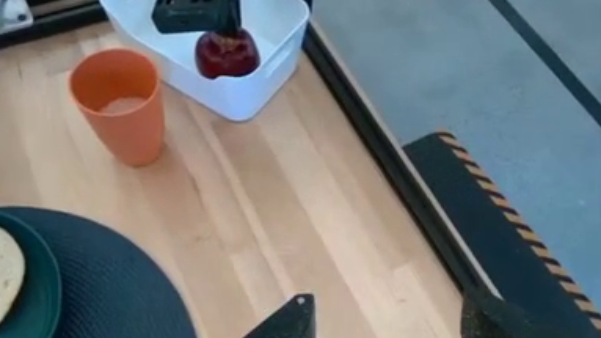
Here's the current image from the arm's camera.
far object the white bin near [273, 10] vs the cup near [116, 76]: The white bin.
width across the cup near [116, 76]: 2.9 inches.
